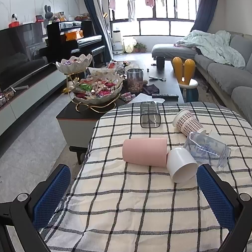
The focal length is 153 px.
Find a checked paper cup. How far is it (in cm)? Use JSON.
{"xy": [187, 123], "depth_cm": 43.1}
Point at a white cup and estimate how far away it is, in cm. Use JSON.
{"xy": [182, 168], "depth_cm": 30.0}
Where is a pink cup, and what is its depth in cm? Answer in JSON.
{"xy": [144, 152], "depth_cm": 34.8}
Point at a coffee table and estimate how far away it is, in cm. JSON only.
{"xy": [160, 87], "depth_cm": 100.0}
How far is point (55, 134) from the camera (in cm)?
129.5
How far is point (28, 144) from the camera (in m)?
1.18
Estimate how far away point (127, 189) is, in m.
0.33
